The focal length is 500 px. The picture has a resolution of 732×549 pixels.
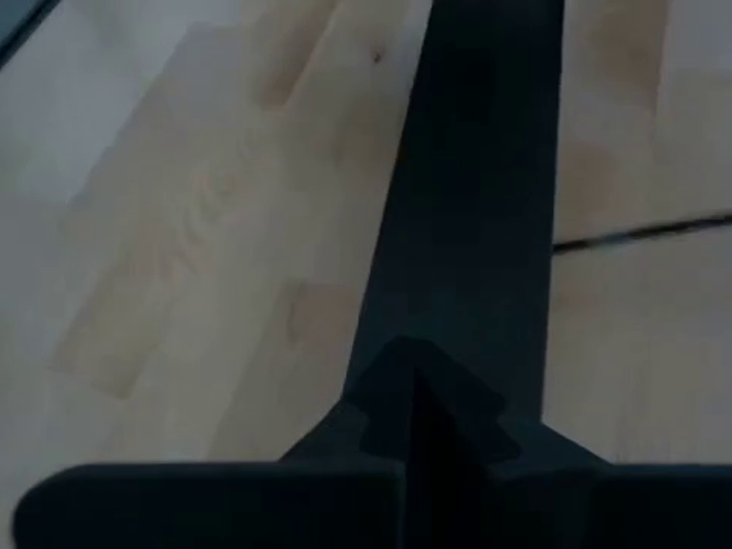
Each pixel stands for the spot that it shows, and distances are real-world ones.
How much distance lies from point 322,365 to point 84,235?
14.1 cm

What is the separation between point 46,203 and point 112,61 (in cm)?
10.5

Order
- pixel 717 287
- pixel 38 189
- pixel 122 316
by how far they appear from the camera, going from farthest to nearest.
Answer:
pixel 38 189, pixel 122 316, pixel 717 287

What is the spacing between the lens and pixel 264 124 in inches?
10.08

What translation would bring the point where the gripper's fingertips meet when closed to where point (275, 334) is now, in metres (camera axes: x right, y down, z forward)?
(-0.046, 0.006, 0.094)

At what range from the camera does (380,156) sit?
0.773ft

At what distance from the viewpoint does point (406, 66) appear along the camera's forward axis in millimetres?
260

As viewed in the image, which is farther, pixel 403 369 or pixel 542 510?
pixel 403 369

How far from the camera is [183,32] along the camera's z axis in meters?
0.302

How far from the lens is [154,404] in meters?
0.197

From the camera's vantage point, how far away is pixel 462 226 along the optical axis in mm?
130

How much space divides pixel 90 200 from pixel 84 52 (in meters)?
0.124

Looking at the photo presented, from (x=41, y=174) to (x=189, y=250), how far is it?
0.110m

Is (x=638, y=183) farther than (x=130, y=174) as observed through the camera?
No

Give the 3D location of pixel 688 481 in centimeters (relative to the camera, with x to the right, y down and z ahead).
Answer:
(2.3, 1.5, 3.5)

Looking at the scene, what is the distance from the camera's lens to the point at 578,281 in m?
0.193

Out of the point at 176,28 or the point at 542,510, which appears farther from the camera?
the point at 176,28

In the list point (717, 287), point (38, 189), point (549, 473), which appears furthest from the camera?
point (38, 189)

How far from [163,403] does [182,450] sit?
0.021 metres

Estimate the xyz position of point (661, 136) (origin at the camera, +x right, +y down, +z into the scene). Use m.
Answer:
(0.129, -0.060, 0.217)

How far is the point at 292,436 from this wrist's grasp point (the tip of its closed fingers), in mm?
92

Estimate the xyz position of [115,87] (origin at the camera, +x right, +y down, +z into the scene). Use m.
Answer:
(-0.148, -0.110, 0.288)

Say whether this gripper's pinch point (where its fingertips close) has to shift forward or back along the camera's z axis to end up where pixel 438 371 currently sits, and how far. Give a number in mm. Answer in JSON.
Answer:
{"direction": "back", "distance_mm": 22}

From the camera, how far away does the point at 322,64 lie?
27.0 centimetres

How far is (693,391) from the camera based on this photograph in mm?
169

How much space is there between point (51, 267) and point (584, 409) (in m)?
0.241

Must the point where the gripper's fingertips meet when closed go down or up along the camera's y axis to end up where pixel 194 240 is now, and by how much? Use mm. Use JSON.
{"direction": "up", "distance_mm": 35}
